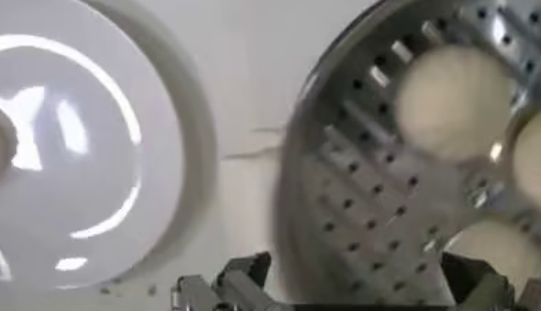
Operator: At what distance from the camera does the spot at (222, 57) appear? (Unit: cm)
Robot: 46.3 cm
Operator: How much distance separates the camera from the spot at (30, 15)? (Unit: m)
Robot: 0.467 m
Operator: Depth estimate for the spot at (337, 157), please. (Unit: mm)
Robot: 331 mm
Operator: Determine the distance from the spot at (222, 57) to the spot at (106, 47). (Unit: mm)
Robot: 110 mm
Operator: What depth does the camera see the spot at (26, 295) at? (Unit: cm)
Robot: 57.2 cm
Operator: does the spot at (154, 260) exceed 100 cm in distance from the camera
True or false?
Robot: False
